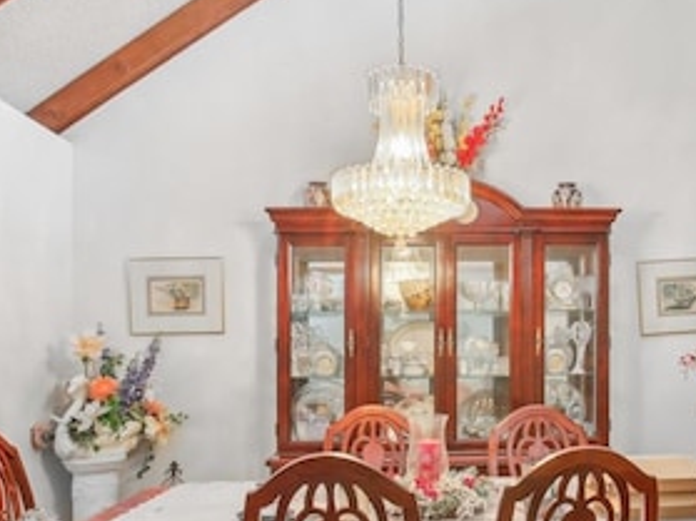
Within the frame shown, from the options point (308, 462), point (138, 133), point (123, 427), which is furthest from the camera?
point (138, 133)

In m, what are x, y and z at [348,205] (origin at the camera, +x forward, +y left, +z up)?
(2.72, -0.01, 0.18)

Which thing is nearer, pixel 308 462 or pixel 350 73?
pixel 308 462

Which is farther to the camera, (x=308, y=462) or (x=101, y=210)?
(x=101, y=210)

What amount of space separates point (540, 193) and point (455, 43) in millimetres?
935

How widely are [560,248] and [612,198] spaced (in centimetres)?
52

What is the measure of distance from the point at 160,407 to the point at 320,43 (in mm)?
2108

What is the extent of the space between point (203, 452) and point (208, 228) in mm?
1223

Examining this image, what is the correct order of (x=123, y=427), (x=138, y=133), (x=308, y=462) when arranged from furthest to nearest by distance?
(x=138, y=133)
(x=123, y=427)
(x=308, y=462)

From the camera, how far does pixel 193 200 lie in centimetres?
433

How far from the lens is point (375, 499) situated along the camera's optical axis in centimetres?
173

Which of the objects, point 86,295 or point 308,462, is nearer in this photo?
point 308,462

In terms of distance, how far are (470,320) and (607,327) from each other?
2.29ft

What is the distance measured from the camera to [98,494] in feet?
12.4

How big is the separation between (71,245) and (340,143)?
1555 millimetres

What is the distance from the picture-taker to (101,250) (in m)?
4.35

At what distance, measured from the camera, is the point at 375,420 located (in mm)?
3171

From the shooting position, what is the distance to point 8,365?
11.8ft

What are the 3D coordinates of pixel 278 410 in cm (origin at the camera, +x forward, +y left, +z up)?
(388, 34, -78)

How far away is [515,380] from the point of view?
12.1ft

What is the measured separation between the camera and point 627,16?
417 centimetres

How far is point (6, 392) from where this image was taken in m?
3.54

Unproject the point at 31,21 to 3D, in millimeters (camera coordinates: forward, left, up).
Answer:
(3535, 1297, 977)
